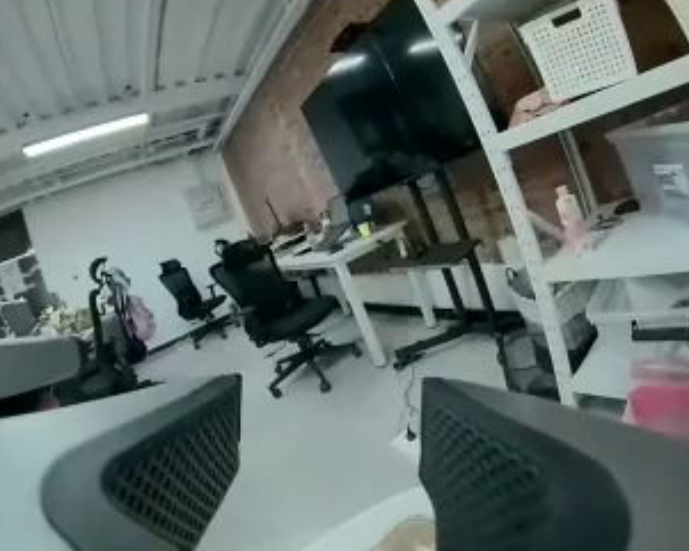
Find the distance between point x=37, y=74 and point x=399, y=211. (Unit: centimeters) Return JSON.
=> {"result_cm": 300.0}
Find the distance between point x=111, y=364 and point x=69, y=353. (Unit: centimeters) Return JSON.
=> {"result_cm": 215.2}
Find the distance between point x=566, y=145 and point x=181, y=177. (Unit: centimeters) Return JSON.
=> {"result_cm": 477.4}
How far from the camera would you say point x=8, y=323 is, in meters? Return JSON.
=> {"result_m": 2.189}
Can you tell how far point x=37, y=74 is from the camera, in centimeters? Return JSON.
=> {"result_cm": 184.9}
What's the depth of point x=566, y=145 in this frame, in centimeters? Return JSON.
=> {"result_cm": 121.2}
